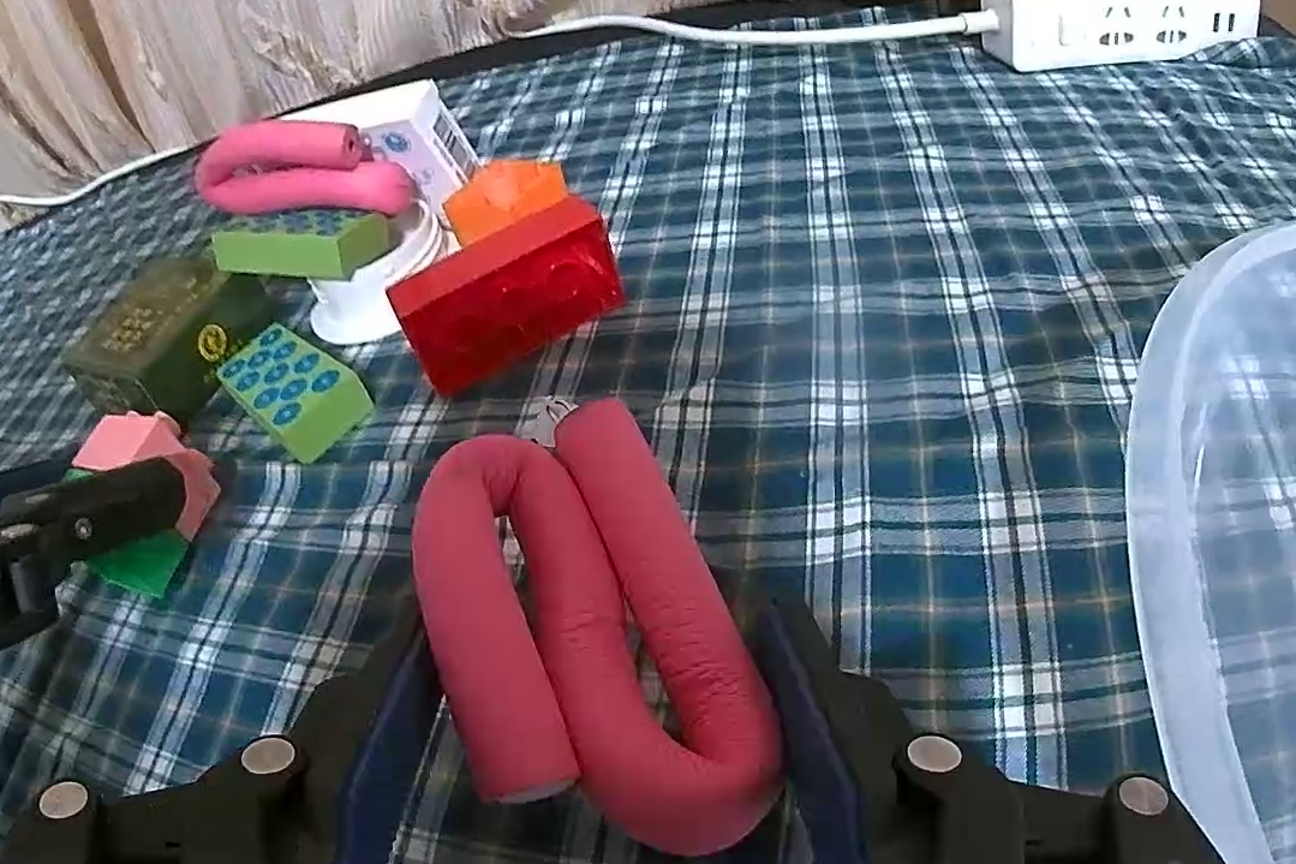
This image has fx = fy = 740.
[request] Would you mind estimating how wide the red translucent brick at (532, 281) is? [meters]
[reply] It measures about 0.036 m.
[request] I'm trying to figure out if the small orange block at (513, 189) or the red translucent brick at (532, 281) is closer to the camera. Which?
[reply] The red translucent brick is closer to the camera.
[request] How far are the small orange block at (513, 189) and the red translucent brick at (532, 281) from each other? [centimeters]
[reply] Roughly 6.3 cm.
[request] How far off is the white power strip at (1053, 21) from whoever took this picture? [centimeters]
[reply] Looks like 26.0 cm.
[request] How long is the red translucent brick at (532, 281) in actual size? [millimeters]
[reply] About 63 mm, I think.
